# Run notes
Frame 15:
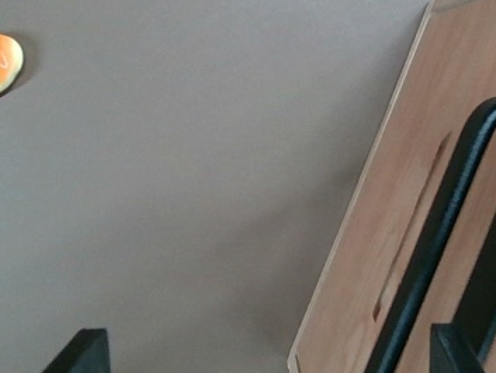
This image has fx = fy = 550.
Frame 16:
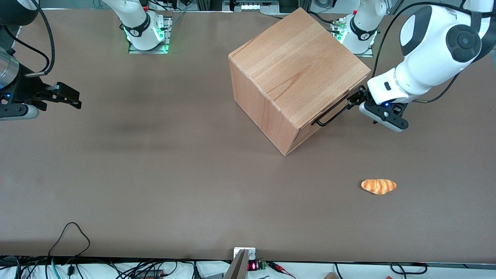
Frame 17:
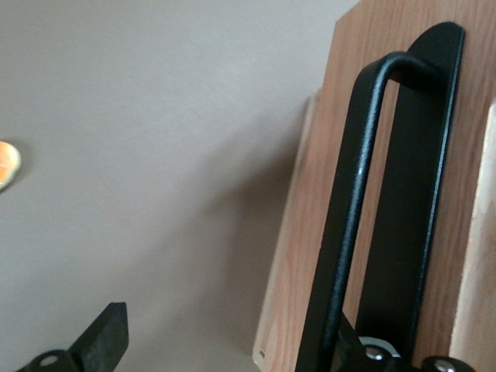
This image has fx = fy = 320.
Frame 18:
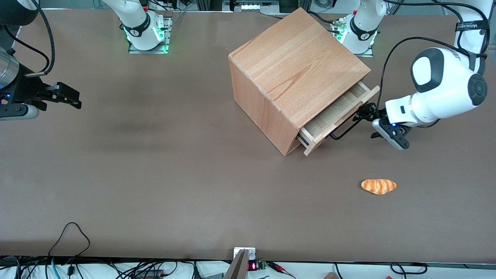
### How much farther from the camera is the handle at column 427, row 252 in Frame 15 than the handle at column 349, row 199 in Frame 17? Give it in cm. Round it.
6

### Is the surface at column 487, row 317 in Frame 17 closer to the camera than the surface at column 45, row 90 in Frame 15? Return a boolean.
True

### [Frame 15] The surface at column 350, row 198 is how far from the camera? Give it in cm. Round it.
44

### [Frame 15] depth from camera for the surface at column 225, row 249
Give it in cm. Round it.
45

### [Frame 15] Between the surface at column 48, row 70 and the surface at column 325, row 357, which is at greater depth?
surface at column 48, row 70

